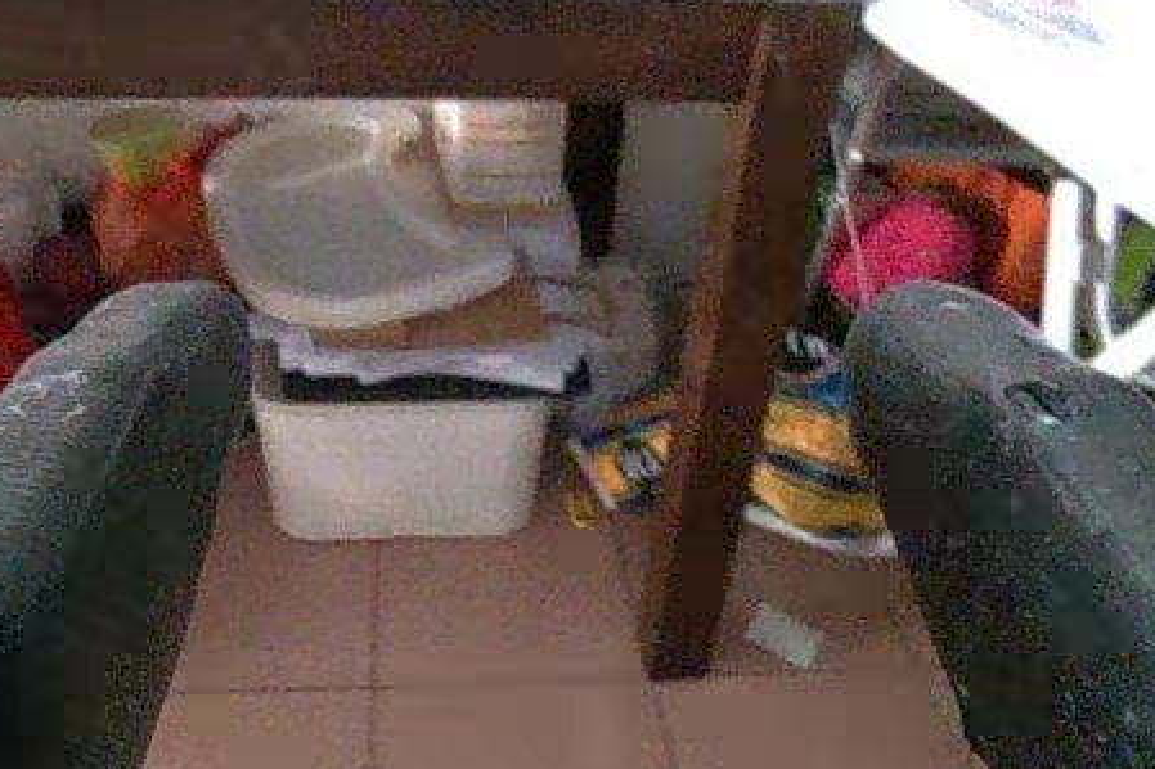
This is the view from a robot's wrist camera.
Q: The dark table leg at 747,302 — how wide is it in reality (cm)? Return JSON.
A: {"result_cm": 7.1}
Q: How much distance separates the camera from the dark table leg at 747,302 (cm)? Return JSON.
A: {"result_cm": 78.9}
